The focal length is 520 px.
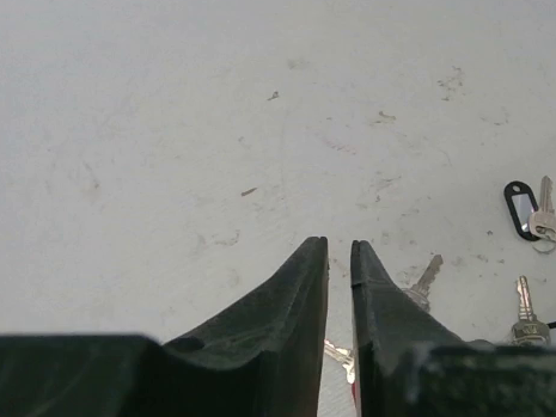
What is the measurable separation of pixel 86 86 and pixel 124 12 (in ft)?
0.30

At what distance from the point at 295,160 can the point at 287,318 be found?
0.33 m

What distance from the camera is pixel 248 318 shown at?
8.9 centimetres

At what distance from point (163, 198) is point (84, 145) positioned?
93 millimetres

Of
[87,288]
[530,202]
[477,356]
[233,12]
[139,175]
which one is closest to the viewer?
[477,356]

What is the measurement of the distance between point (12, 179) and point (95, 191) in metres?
0.07

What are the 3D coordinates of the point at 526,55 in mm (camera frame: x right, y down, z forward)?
(217, -134, 420)

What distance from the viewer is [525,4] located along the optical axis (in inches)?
17.55

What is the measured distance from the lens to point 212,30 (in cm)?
49.3

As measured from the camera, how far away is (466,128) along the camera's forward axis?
0.40m

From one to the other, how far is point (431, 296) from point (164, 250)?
0.20m

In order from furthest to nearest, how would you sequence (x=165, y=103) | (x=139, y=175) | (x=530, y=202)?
(x=165, y=103) → (x=139, y=175) → (x=530, y=202)

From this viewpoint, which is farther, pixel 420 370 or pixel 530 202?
pixel 530 202

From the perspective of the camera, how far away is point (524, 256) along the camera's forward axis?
1.142 feet

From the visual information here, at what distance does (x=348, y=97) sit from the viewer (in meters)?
0.43

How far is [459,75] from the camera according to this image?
0.42 meters

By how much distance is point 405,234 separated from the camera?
372 mm

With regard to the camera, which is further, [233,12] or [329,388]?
[233,12]

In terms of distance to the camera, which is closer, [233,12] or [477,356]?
[477,356]

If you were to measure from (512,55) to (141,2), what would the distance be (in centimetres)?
35.8

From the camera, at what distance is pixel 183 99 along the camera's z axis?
0.46 metres

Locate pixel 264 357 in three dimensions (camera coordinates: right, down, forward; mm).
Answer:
(-1, 19, 69)

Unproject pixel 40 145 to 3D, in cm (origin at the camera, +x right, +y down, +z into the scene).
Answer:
(-19.8, -5.4, 46.7)
